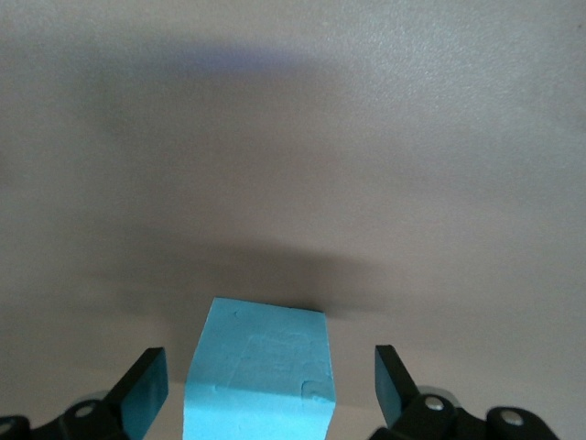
* **jaw tip to the light blue block at <259, 384> distance (millimeters):** 21
